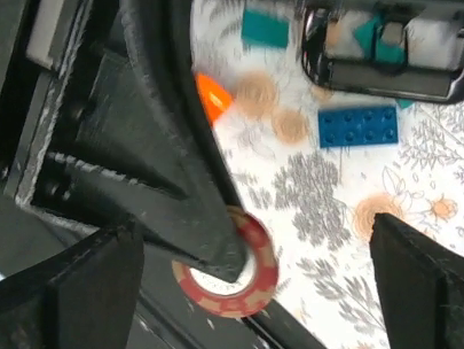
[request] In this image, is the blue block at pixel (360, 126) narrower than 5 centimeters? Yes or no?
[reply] Yes.
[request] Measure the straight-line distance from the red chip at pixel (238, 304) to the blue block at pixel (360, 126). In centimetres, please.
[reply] 24.4 centimeters.
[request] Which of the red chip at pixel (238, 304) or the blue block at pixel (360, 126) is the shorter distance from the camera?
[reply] The red chip.
